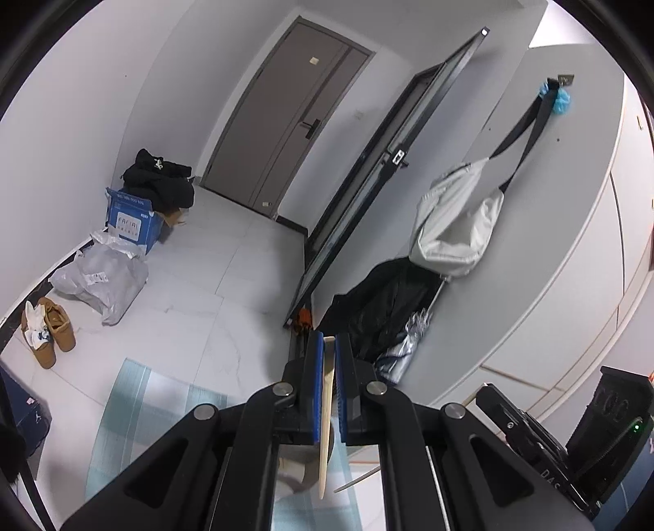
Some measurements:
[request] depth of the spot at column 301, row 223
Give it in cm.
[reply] 254.8 cm
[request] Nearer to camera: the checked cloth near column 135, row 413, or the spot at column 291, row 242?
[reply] The checked cloth near column 135, row 413
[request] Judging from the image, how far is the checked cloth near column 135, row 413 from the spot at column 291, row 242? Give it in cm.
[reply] 206.5 cm
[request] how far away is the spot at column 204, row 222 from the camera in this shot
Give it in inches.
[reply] 67.0 in
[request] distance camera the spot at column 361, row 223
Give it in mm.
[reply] 1255 mm
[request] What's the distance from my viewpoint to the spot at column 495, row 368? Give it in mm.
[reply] 462 mm
